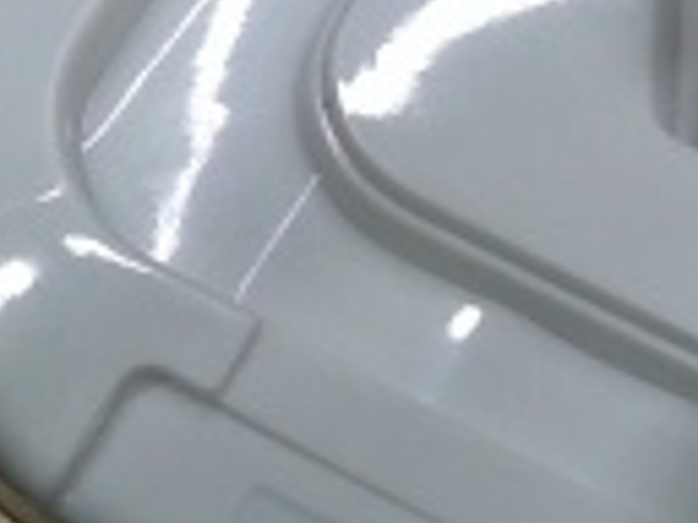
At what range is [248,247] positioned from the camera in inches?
4.50

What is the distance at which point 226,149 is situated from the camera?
120 mm

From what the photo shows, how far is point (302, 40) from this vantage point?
12.9 centimetres

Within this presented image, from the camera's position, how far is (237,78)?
12.5cm

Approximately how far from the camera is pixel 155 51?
0.125 metres

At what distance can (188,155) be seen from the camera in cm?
11.9

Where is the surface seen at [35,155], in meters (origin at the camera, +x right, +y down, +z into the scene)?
(-0.028, -0.009, 0.107)

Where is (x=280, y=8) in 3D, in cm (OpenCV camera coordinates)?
(-0.8, -2.7, 13.1)

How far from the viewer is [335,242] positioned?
116 millimetres

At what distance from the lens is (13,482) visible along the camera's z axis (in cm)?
9.4

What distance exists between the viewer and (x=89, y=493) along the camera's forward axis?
9.3 cm
